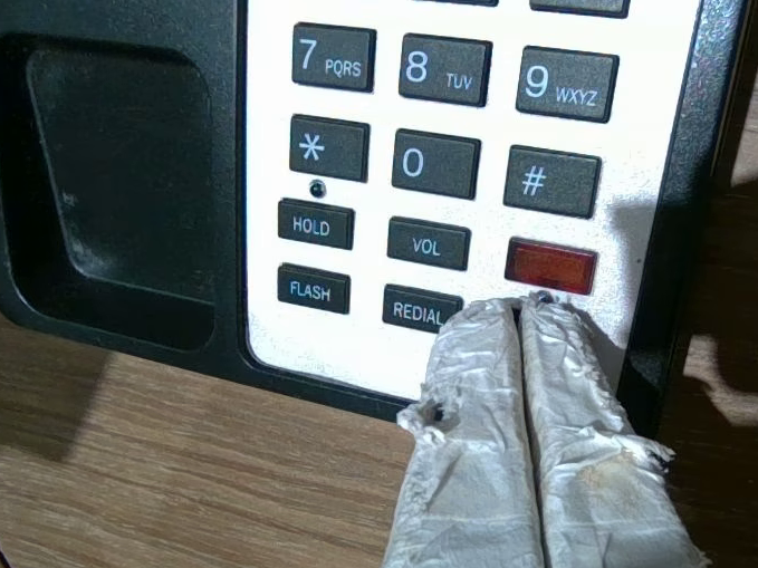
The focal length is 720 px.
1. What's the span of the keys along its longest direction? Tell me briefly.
14 millimetres.
